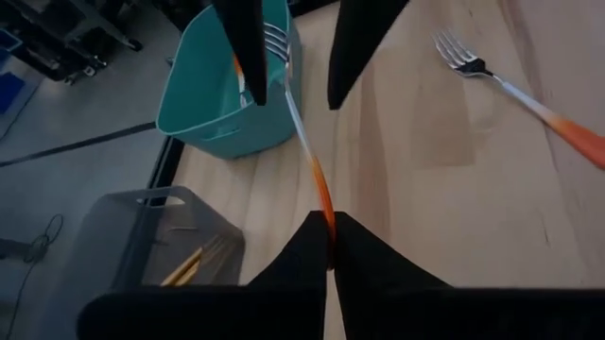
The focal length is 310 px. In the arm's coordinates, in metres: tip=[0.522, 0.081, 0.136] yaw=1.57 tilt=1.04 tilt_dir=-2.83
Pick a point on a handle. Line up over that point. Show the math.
Handle: pixel (580, 137)
Spot straight below the gripper: (411, 301)
Gap right in the image ≈ 0.132 m
Gap up in the image ≈ 0.088 m
Image right, in the arm's axes = (cos(yaw), sin(yaw)) = (cos(1.57), sin(1.57)) = (0.001, 1.000)
Image up, in the arm's axes = (-sin(yaw), cos(yaw)) = (-1.000, 0.001)
Move = gap right × image right + gap up × image up = 0.132 × (0.001, 1.000) + 0.088 × (-1.000, 0.001) = (-0.088, 0.132) m
Goal = tip + move = (0.522, 0.081) + (-0.088, 0.132) = (0.434, 0.213) m
Distance to move = √((-0.088)² + 0.132²) = 0.159 m
Lined up to begin with (within 0.02 m)? 0.159 ≥ 0.02, so no
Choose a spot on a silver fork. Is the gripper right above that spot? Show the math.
Silver fork: pixel (465, 62)
Spot straight below the gripper: (411, 301)
Gap right in the image ≈ 0.089 m
Gap up in the image ≈ 0.188 m
Image right, in the arm's axes = (cos(yaw), sin(yaw)) = (cos(1.57), sin(1.57)) = (0.001, 1.000)
Image up, in the arm's axes = (-sin(yaw), cos(yaw)) = (-1.000, 0.001)
Move = gap right × image right + gap up × image up = 0.089 × (0.001, 1.000) + 0.188 × (-1.000, 0.001) = (-0.188, 0.089) m
Goal = tip + move = (0.522, 0.081) + (-0.188, 0.089) = (0.334, 0.170) m
Distance to move = √((-0.188)² + 0.089²) = 0.208 m
Lined up (within 0.02 m)? 0.208 ≥ 0.02, so no
